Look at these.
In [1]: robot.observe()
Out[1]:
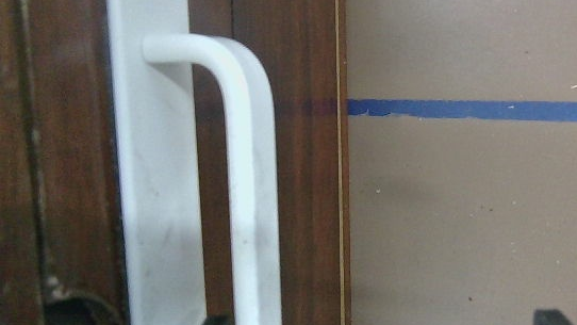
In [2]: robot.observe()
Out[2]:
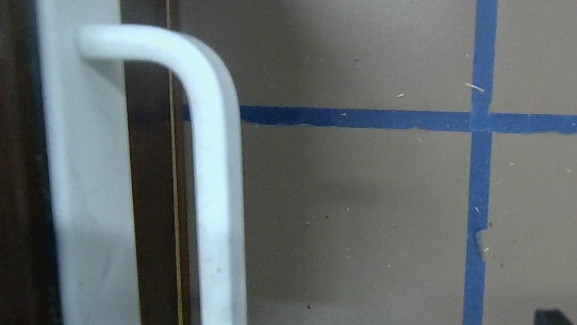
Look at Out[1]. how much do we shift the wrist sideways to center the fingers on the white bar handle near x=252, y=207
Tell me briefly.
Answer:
1.3 inches left, approximately.
